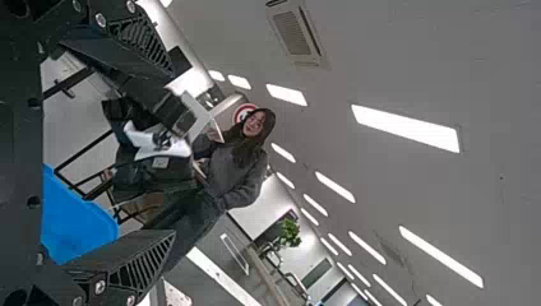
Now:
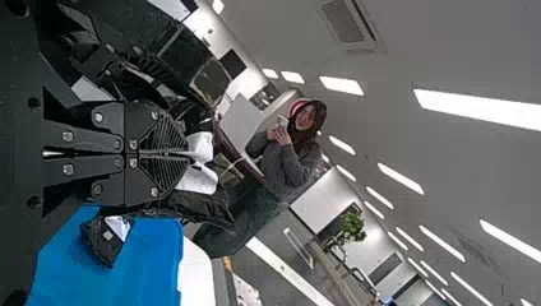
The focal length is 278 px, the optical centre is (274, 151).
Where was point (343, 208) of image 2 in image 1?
[281, 214]
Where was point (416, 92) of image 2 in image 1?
[353, 107]
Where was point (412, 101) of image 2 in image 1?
[349, 116]
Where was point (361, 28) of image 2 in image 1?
[309, 43]
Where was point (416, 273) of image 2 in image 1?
[344, 276]
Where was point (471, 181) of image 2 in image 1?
[394, 192]
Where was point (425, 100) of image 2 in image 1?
[361, 115]
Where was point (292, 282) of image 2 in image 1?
[227, 288]
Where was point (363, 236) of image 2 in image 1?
[298, 242]
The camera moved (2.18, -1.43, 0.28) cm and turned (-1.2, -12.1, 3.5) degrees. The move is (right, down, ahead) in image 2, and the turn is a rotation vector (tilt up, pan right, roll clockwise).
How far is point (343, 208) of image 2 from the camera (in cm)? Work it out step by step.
Same point in image 1: (281, 214)
Lens distortion: small
Without the rotation = (281, 214) rotated by (1.2, 12.1, -3.5) degrees = (345, 207)
Disparity in x = 345 − 343 = 2 px, too small to triangulate
Depth by eye ≈ 804.7 cm
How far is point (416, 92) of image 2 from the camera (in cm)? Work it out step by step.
Same point in image 1: (353, 107)
Lens distortion: small
Without the rotation = (353, 107) rotated by (1.2, 12.1, -3.5) degrees = (419, 90)
Disparity in x = 419 − 416 = 3 px, too small to triangulate
Depth by eye ≈ 292.4 cm
